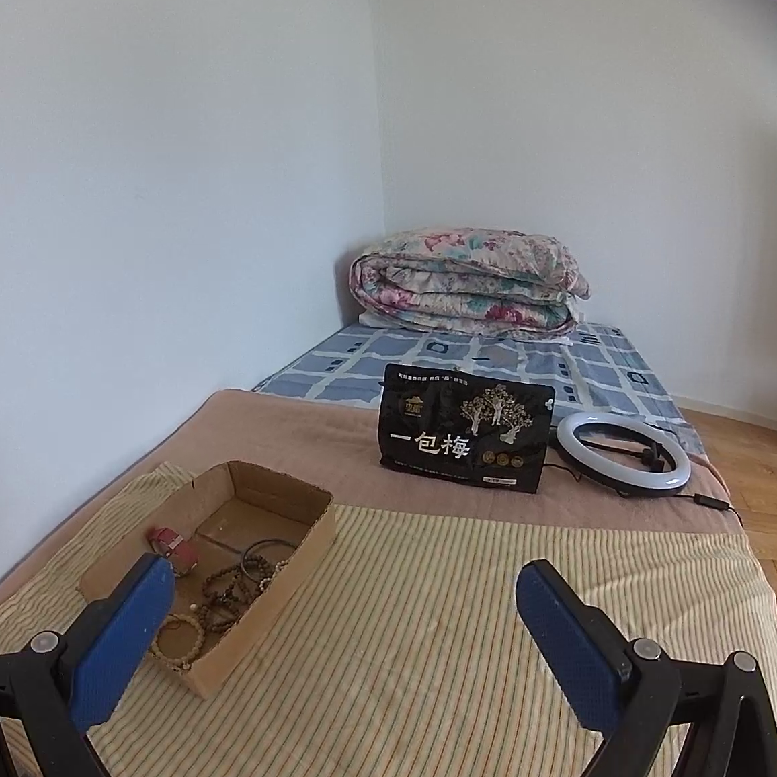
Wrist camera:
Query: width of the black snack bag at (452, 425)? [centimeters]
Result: 14.7 cm
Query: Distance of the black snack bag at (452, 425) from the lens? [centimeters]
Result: 54.7 cm
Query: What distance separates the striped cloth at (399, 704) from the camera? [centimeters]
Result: 29.4 cm
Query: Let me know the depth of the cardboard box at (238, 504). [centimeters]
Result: 53.2 cm
